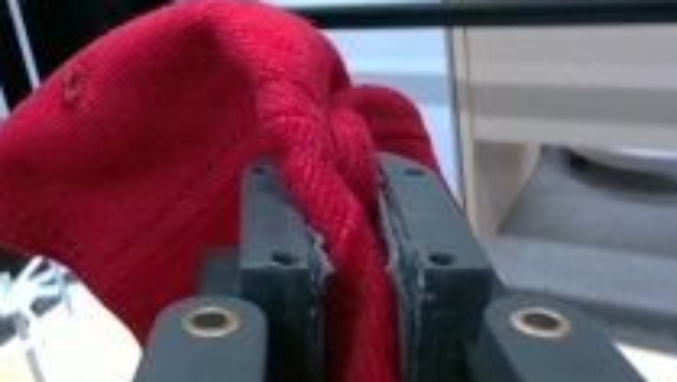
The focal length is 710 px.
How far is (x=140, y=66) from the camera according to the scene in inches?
5.36

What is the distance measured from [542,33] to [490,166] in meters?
0.382

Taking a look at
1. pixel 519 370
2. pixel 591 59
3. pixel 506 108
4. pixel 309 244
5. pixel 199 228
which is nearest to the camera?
pixel 519 370

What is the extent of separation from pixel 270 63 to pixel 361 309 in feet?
0.160

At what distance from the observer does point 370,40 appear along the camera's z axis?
151.9 centimetres

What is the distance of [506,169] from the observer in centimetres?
177.5

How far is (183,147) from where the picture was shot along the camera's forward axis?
142 millimetres

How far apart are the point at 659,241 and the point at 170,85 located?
5.466 ft

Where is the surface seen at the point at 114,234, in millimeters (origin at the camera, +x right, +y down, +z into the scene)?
(-49, 10, 152)

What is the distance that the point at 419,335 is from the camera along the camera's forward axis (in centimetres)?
8.2

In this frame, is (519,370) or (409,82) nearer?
(519,370)

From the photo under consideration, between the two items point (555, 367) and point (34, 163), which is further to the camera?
point (34, 163)

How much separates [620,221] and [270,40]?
172.8 centimetres

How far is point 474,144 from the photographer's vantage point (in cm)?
156.5

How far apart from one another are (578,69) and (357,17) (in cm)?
46.8

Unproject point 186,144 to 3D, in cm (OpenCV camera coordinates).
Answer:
(-3.1, -1.0, 14.1)

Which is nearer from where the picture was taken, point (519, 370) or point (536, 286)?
point (519, 370)

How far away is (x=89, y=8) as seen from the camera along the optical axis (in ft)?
5.079

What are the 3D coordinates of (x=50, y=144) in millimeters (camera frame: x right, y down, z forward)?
(-63, -10, 149)

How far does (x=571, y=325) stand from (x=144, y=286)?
0.334ft

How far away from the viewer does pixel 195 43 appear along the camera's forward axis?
132 mm

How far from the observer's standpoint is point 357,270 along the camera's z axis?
0.287 feet

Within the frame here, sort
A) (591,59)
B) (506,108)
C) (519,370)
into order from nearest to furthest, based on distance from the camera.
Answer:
(519,370) → (591,59) → (506,108)
